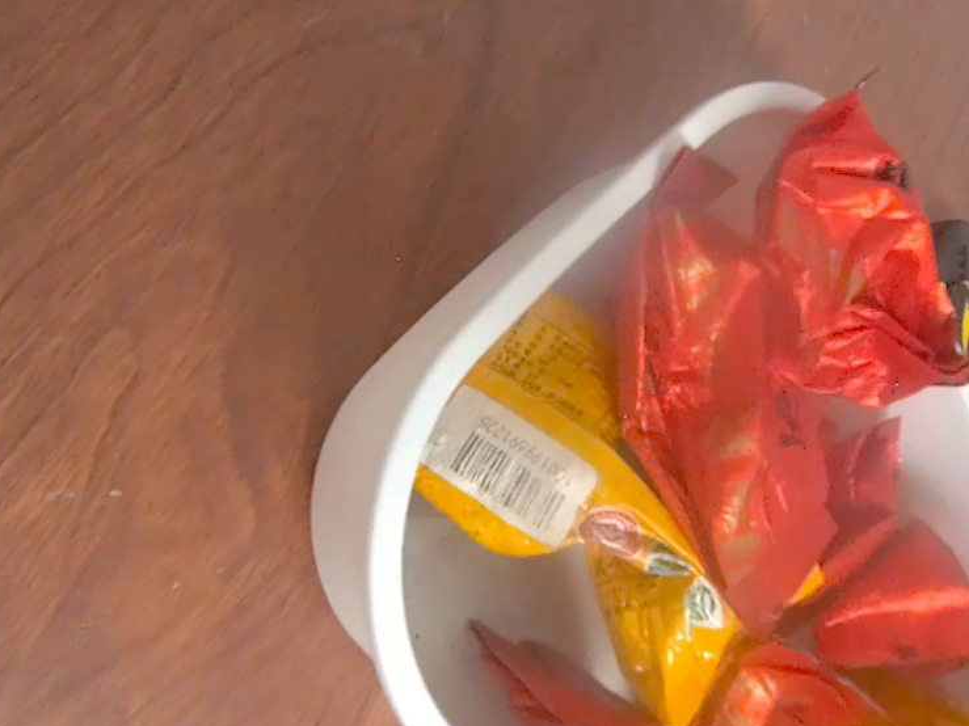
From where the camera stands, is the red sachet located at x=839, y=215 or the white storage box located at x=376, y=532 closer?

The white storage box is in front.

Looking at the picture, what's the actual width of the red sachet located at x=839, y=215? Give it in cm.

I'd estimate 3.5 cm.

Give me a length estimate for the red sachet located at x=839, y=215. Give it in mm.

Estimated 60 mm.

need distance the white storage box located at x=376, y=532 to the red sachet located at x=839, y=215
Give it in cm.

Just about 11.3 cm.

